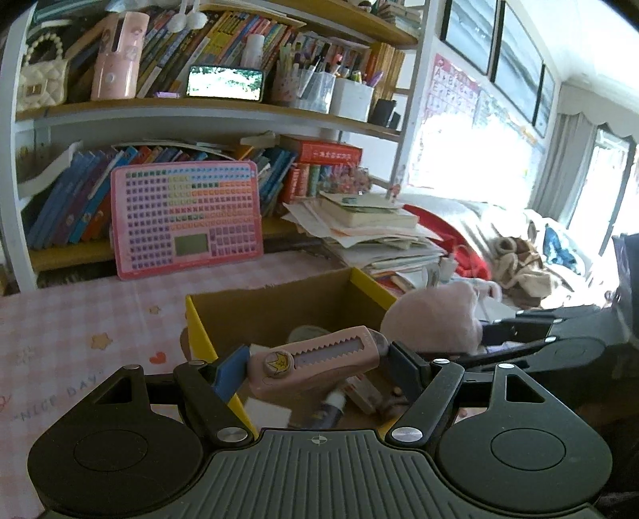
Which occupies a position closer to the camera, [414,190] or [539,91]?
[414,190]

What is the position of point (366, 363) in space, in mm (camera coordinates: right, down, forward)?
(21, 40, 132)

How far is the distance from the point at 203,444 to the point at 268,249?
68.3cm

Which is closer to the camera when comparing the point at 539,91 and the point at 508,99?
the point at 508,99

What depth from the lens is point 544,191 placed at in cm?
266.4

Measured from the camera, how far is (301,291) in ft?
1.28

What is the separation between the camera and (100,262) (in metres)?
0.51

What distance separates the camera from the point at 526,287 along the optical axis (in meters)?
1.43

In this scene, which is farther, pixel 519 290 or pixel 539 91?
pixel 539 91

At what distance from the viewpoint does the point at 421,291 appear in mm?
217

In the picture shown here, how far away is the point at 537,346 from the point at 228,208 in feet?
1.94

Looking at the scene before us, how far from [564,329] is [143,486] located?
0.737 ft

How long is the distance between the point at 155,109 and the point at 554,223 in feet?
11.34

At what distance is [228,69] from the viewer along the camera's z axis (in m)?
0.46

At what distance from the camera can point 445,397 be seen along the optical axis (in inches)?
2.93

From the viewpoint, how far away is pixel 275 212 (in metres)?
0.77

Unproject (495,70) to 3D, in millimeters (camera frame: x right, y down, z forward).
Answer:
(1062, -1248, 1257)

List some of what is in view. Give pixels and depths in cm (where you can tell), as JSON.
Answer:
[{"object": "tape roll", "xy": [306, 333]}, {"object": "pink utility knife", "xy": [316, 361], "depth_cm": 13.2}, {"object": "open yellow cardboard box", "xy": [200, 331], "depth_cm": 25.9}, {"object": "glue stick", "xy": [332, 407], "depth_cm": 30.6}]
